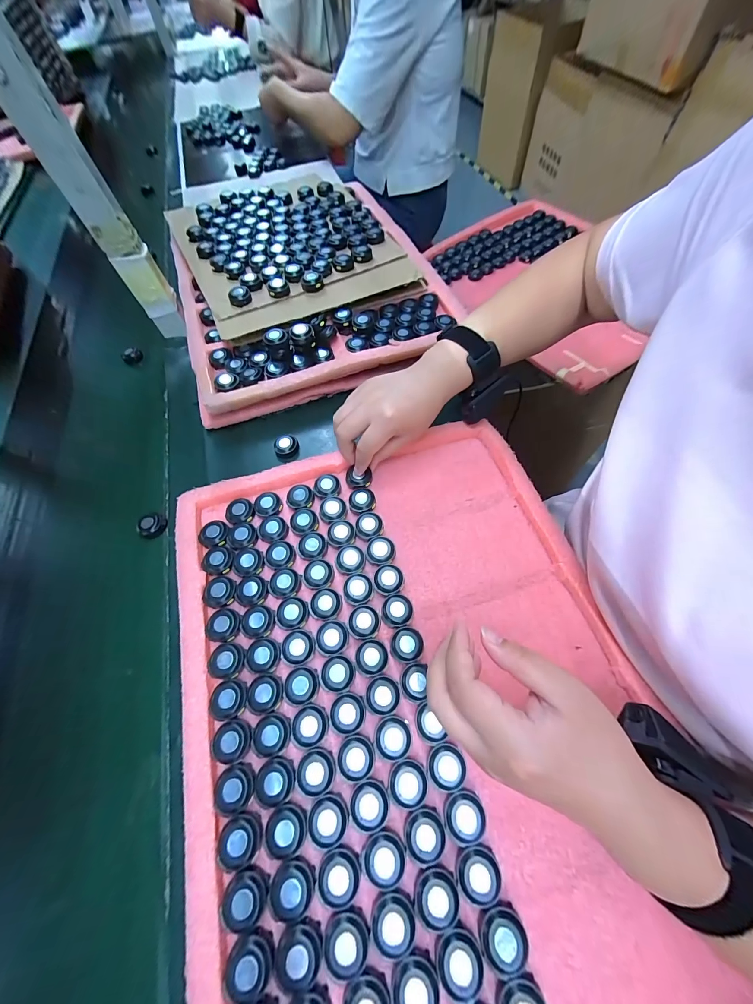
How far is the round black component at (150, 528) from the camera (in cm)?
39.4
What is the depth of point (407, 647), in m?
0.30
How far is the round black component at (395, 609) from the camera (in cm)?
31.4
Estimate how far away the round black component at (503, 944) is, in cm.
21.4
